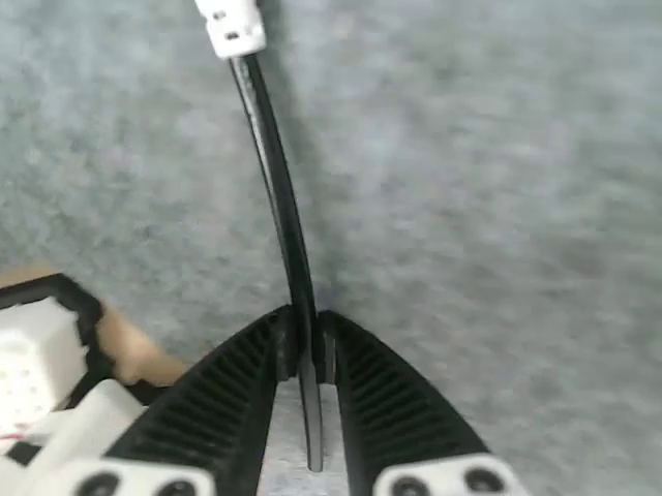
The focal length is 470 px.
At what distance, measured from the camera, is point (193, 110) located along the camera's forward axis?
10.0cm

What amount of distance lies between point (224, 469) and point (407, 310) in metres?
0.057

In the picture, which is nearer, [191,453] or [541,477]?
[191,453]

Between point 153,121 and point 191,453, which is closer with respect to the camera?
point 191,453

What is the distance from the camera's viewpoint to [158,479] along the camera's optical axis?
7.1cm

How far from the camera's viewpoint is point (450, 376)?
4.93 inches

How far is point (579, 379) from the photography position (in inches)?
4.60

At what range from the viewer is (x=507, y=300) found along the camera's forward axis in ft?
0.357

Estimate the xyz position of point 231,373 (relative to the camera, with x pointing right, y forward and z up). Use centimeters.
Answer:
(-2.3, 9.8, -2.6)

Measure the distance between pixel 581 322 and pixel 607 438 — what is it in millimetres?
42

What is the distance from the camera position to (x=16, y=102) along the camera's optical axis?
0.109m

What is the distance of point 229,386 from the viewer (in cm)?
9.5

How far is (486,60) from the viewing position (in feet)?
0.272

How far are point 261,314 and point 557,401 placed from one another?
81 millimetres

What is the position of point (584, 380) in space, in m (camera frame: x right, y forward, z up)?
(0.061, 0.117, -0.033)

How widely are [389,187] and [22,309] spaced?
0.384 ft

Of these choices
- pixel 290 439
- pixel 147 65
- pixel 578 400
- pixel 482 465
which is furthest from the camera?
pixel 290 439

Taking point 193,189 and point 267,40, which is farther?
point 193,189

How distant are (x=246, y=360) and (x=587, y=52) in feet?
0.289

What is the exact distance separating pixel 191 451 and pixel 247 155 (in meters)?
0.060

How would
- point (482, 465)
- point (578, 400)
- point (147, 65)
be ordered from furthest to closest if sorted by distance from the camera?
1. point (578, 400)
2. point (147, 65)
3. point (482, 465)

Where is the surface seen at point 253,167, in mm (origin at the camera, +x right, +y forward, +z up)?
(-20, 104, 18)

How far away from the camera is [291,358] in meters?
0.112
